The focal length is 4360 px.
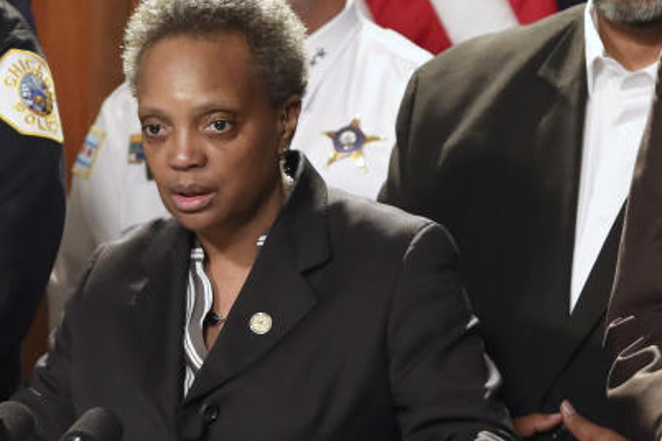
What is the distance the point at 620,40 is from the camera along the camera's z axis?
6.86 m

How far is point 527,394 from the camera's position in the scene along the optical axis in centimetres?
642

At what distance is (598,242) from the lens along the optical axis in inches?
257

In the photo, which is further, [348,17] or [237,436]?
[348,17]

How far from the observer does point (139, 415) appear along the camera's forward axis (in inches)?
213

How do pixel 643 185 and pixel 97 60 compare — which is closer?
pixel 643 185

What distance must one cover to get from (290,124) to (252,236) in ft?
0.56

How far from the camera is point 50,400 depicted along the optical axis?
563cm

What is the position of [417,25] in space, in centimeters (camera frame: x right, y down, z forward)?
(19, -42, 938)

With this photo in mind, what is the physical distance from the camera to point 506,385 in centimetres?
648

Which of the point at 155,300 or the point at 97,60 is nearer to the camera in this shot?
the point at 155,300

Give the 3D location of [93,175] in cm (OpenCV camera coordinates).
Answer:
(-43, -8, 786)

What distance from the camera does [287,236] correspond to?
5535 millimetres

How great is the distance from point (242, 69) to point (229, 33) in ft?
0.20

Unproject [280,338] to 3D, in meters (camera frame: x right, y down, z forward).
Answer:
(-0.06, 0.15, 5.41)

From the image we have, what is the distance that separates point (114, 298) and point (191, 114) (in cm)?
30

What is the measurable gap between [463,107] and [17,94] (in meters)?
0.72

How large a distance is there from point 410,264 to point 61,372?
0.50 metres

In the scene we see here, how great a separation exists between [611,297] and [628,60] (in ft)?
3.28

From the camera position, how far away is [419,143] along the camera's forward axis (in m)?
6.94

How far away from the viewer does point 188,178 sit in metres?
5.46
